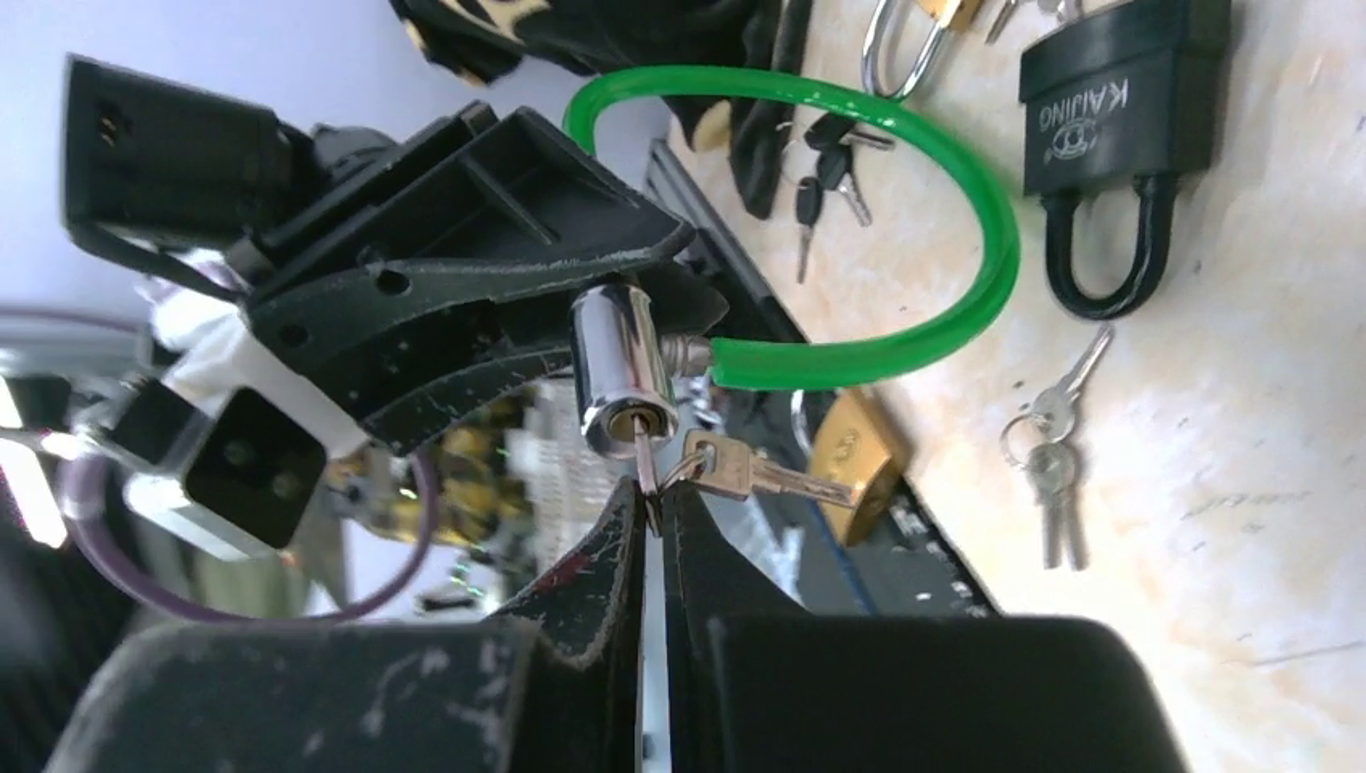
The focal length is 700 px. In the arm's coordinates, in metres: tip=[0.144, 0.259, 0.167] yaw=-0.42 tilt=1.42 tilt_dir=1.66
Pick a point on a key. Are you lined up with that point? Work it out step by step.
Key: at (736, 474)
Going straight down, the gripper lands at: (1191, 493)
Error right in the image ≈ 0.008 m, ignoring height (the point only appears left of the landing spot because of the viewpoint)
Error up in the image ≈ 0.002 m
Image right, in the arm's axes = (cos(yaw), sin(yaw)) = (cos(-0.42), sin(-0.42)) = (0.913, -0.408)
Image up, in the arm's axes = (-sin(yaw), cos(yaw)) = (0.408, 0.913)
Move = error right · image right + error up · image up = 0.008 · (0.913, -0.408) + 0.002 · (0.408, 0.913) = (0.008, -0.001) m
Goal = tip + move = (0.144, 0.259) + (0.008, -0.001) = (0.152, 0.258) m
Distance to move = √(0.008² + (-0.001)²) = 0.008 m
Lined up (within 0.02 m)? 0.008 < 0.02, so yes
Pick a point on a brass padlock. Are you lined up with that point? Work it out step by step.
Brass padlock: at (860, 451)
Going straight down, the gripper lands at: (1191, 493)
Error right in the image ≈ -0.146 m
Error up in the image ≈ 0.023 m
Image right, in the arm's axes = (cos(yaw), sin(yaw)) = (cos(-0.42), sin(-0.42)) = (0.913, -0.408)
Image up, in the arm's axes = (-sin(yaw), cos(yaw)) = (0.408, 0.913)
Move = error right · image right + error up · image up = -0.146 · (0.913, -0.408) + 0.023 · (0.408, 0.913) = (-0.124, 0.081) m
Goal = tip + move = (0.144, 0.259) + (-0.124, 0.081) = (0.020, 0.340) m
Distance to move = √((-0.124)² + 0.081²) = 0.148 m
Lined up (within 0.02 m)? 0.148 ≥ 0.02, so no
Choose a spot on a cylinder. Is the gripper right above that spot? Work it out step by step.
Cylinder: at (624, 385)
Going straight down, the gripper lands at: (1191, 493)
Error right in the image ≈ 0.004 m
Error up in the image ≈ 0.020 m
Image right, in the arm's axes = (cos(yaw), sin(yaw)) = (cos(-0.42), sin(-0.42)) = (0.913, -0.408)
Image up, in the arm's axes = (-sin(yaw), cos(yaw)) = (0.408, 0.913)
Move = error right · image right + error up · image up = 0.004 · (0.913, -0.408) + 0.020 · (0.408, 0.913) = (0.012, 0.017) m
Goal = tip + move = (0.144, 0.259) + (0.012, 0.017) = (0.156, 0.276) m
Distance to move = √(0.012² + 0.017²) = 0.021 m
Lined up (within 0.02 m)? 0.021 ≥ 0.02, so no
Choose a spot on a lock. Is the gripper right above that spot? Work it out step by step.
Lock: at (1121, 71)
Going straight down, the gripper lands at: (1191, 493)
Error right in the image ≈ 0.018 m, ignoring height (the point only appears left of the landing spot because of the viewpoint)
Error up in the image ≈ 0.113 m
Image right, in the arm's axes = (cos(yaw), sin(yaw)) = (cos(-0.42), sin(-0.42)) = (0.913, -0.408)
Image up, in the arm's axes = (-sin(yaw), cos(yaw)) = (0.408, 0.913)
Move = error right · image right + error up · image up = 0.018 · (0.913, -0.408) + 0.113 · (0.408, 0.913) = (0.063, 0.096) m
Goal = tip + move = (0.144, 0.259) + (0.063, 0.096) = (0.207, 0.355) m
Distance to move = √(0.063² + 0.096²) = 0.115 m
Lined up (within 0.02 m)? 0.115 ≥ 0.02, so no
